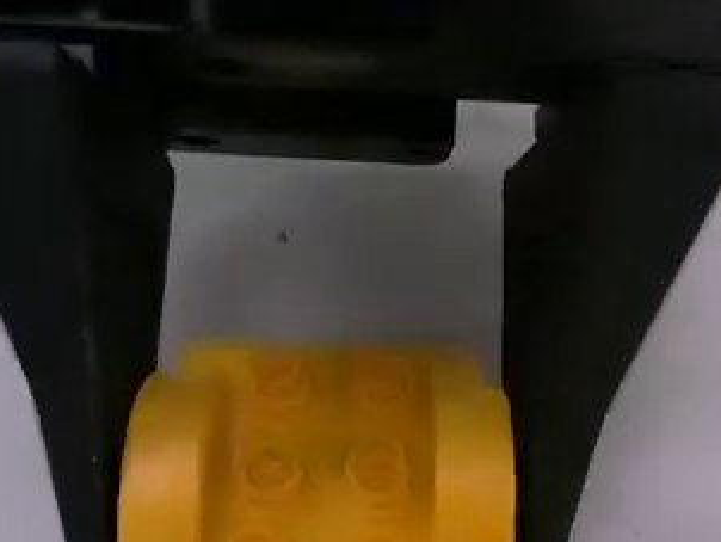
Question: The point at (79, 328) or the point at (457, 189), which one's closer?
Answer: The point at (79, 328).

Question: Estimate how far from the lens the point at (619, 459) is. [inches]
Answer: Approx. 6.4 inches.

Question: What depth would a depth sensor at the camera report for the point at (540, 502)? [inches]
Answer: Approx. 5.2 inches.

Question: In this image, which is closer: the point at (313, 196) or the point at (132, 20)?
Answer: The point at (132, 20).

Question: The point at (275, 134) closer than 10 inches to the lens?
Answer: Yep.

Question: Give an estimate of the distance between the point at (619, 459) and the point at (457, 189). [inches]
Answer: Approx. 2.7 inches.

